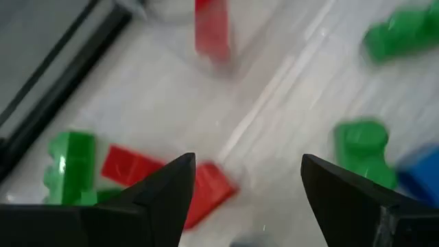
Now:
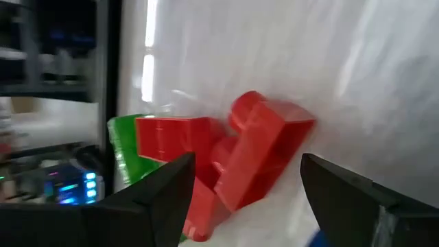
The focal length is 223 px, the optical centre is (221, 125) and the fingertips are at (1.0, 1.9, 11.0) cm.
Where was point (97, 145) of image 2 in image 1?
[5, 140]
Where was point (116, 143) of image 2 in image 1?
[62, 153]
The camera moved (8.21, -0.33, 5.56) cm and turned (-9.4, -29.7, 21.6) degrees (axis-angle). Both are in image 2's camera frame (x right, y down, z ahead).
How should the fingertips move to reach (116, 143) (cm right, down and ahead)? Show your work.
Same point in image 1: (62, 153)
Lens distortion: small
Corrected for the turn = (62, 153) rotated by (9.4, 29.7, -21.6) degrees = (208, 141)
Disparity in x = 208 - 116 = 92 px
Pixels from centre = 208 - 221 = -13 px
Depth = (focal length * move right - pixels from centre * move ahead) / disparity = (223 * 8.21 - (-13) * 5.56) / 92 = (1830.83 - (-72.28)) / 92 = 1903.11 / 92 = 20.7 cm
Right of the camera = (x - centre x) * depth / focal length = (116 - 221) * 20.7 / 223 = -9.7 cm
Down from the camera = (y - centre y) * depth / focal length = (143 - 125) * 20.7 / 223 = 1.7 cm
Offset = (right, down, depth) - fingertips = (-9.7, 1.7, 20.7) - (1.0, 1.9, 11.0) = (-10.7, -0.2, 9.7) cm
Between the fingers? no
